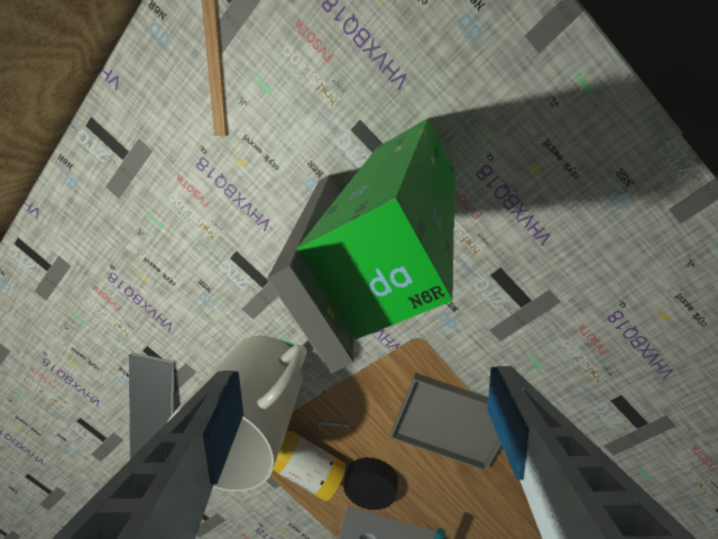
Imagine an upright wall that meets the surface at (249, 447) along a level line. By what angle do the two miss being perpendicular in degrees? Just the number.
86
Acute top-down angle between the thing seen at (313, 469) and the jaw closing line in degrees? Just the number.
33
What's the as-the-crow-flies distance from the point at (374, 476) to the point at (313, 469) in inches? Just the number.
2.5
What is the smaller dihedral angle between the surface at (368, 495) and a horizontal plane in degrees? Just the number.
0
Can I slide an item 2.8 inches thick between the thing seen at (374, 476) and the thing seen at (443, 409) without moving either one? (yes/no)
No
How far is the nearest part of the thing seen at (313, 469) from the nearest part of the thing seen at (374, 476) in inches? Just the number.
0.3
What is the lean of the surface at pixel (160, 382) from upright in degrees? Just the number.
81
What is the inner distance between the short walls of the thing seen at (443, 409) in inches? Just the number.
3.8
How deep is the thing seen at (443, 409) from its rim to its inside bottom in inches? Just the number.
0.3
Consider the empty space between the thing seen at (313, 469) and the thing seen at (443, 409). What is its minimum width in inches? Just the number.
2.5
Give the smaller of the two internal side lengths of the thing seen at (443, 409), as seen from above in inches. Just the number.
3.0
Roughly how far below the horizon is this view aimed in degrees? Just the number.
63
